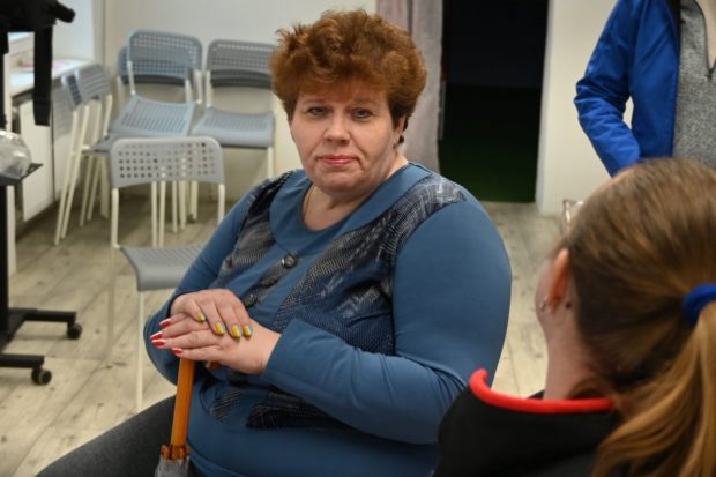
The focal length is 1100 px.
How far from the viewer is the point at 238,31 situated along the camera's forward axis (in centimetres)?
630

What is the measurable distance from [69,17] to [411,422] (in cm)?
261

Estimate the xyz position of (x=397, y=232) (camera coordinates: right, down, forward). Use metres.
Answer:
(0.07, -0.01, 1.81)

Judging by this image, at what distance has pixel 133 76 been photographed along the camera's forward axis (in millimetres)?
6152

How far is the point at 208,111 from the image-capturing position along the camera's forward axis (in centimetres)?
607

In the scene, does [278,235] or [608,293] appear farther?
[278,235]

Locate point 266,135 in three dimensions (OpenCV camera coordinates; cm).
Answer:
(-47, -53, 569)

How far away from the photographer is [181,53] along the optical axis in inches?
241

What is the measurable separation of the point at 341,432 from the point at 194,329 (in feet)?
0.94

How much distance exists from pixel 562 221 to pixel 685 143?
136 centimetres

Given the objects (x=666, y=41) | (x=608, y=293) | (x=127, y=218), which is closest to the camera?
(x=608, y=293)

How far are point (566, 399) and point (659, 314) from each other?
16 centimetres

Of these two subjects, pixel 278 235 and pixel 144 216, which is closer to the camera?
pixel 278 235

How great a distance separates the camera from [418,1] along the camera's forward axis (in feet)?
20.4

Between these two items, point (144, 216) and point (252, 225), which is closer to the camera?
point (252, 225)

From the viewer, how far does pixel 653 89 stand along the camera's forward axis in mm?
2531

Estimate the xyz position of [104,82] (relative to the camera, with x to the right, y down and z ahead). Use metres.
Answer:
(-1.34, -0.82, 5.83)

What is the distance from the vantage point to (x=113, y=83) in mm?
6410

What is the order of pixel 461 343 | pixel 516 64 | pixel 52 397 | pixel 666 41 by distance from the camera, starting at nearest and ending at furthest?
1. pixel 461 343
2. pixel 666 41
3. pixel 52 397
4. pixel 516 64

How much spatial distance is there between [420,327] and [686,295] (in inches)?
28.8

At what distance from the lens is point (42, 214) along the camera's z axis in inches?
234

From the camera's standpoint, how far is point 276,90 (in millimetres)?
1985

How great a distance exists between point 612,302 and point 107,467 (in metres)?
1.12
